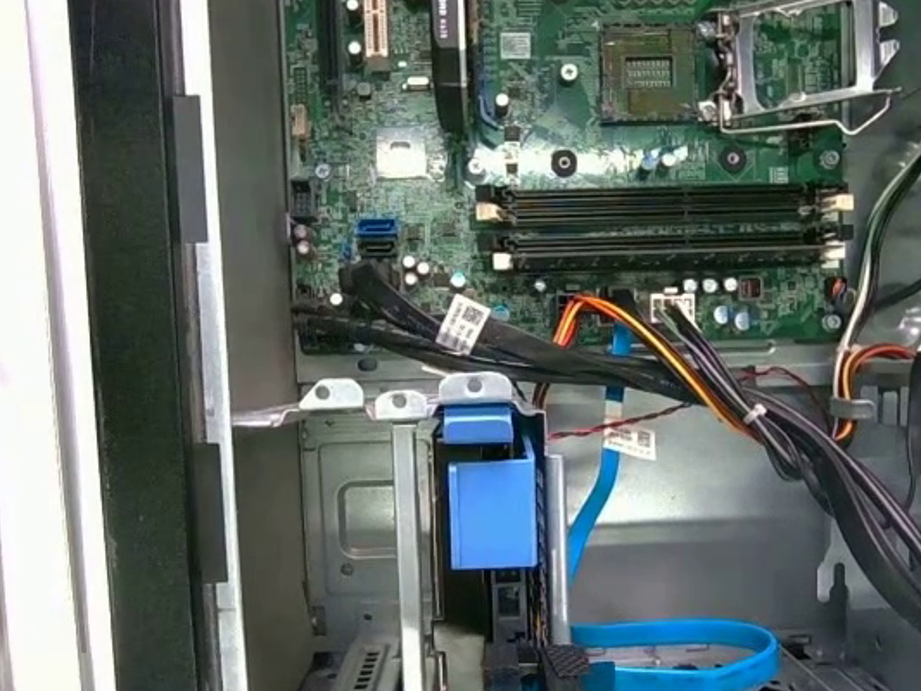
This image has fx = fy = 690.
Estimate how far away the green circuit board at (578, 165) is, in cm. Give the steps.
Actual size ≈ 24.6 cm
Edges: (289, 165), (844, 165)
Apparent size = 844 - 289 = 555 px
Depth = focal length × actual size / apparent size = 690 × 24.6 / 555 = 30.6 cm
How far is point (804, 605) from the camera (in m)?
0.334
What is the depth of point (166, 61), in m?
0.147
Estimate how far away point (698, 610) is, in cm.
33.4
